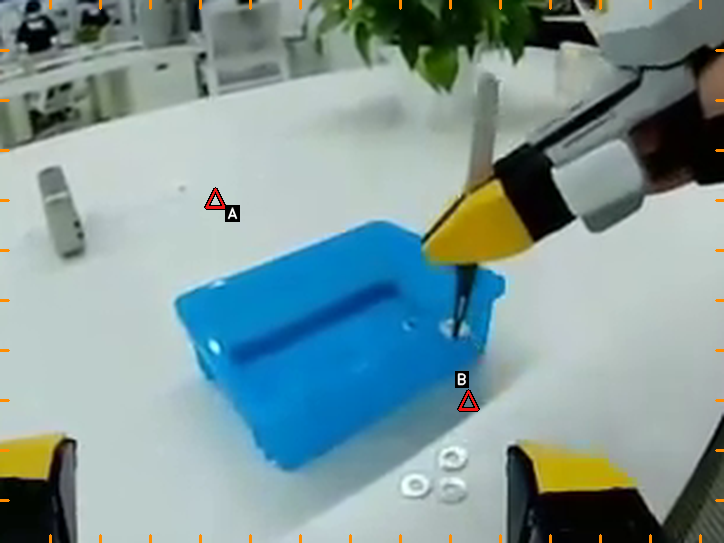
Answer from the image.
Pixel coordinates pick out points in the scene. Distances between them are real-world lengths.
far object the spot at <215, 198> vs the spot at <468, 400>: the spot at <215, 198>
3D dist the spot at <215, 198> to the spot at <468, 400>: 39 cm
